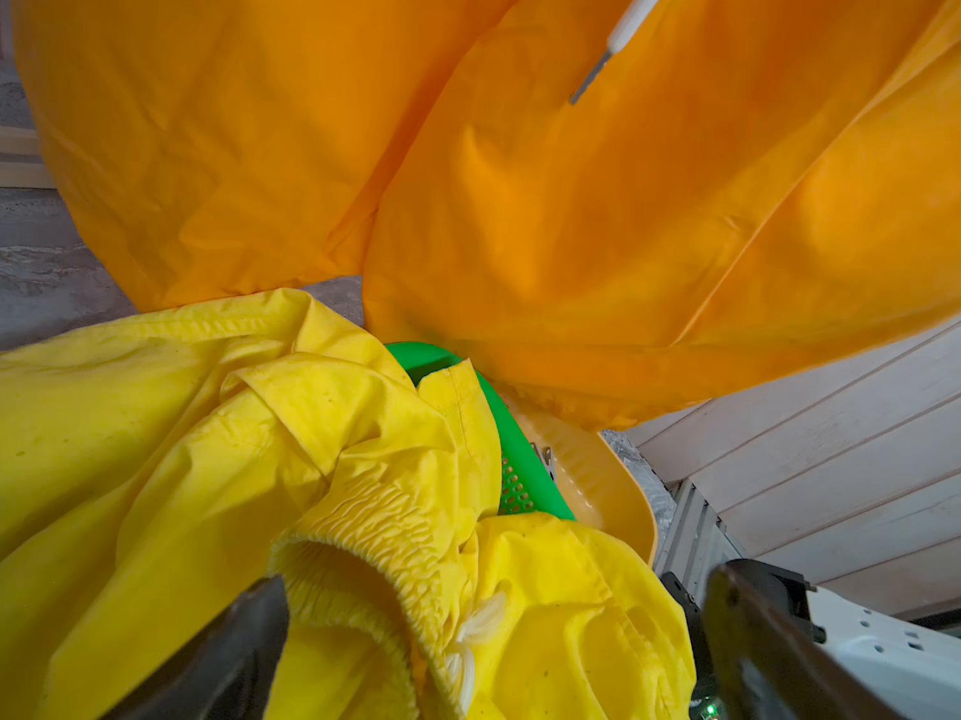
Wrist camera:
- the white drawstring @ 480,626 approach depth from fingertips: 8 cm.
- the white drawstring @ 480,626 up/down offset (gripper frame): Down: 15 cm.
